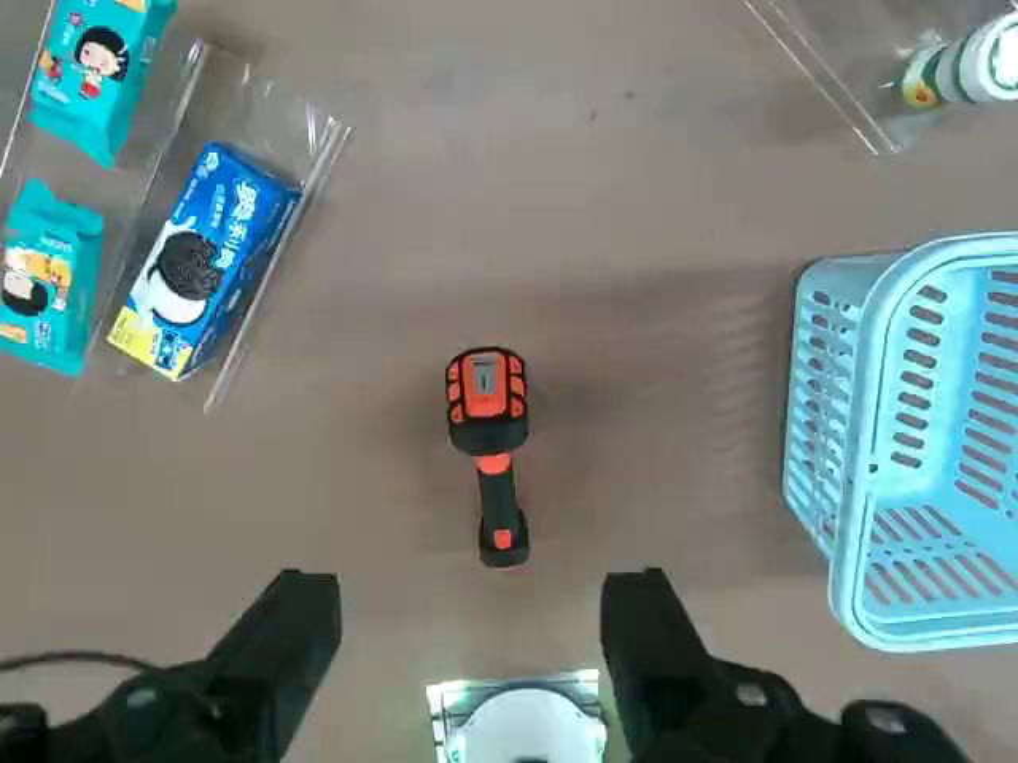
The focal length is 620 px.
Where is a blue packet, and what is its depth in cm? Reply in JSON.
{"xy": [199, 263], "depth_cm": 45.9}
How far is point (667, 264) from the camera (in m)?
0.559
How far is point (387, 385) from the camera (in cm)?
58.5
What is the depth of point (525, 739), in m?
0.654
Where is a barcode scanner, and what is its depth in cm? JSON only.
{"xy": [487, 429], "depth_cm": 50.5}
